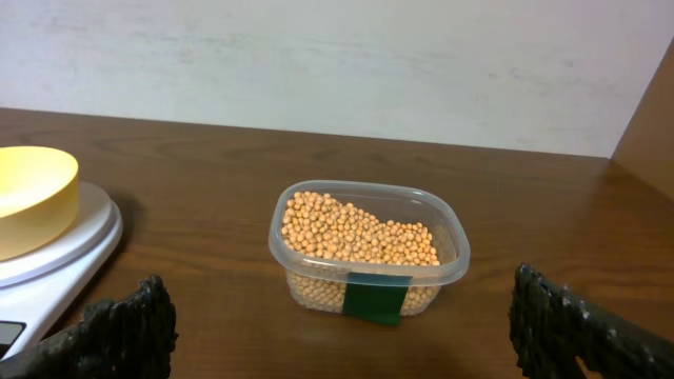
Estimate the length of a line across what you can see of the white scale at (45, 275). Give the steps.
Actual size ~ 5.0 cm
Edge pixels: (26, 253), (76, 295)
Size in pixels = sqrt((76 - 26)**2 + (295 - 253)**2) = 65 px
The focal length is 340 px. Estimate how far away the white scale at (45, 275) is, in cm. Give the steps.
Distance = focal length * actual size / size in pixels = 340 * 5.0 / 65 = 26.2 cm
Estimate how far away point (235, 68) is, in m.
0.556
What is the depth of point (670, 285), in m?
0.356
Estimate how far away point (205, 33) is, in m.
0.527
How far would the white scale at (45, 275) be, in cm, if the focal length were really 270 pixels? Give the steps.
Distance = focal length * actual size / size in pixels = 270 * 5.0 / 65 = 20.8 cm
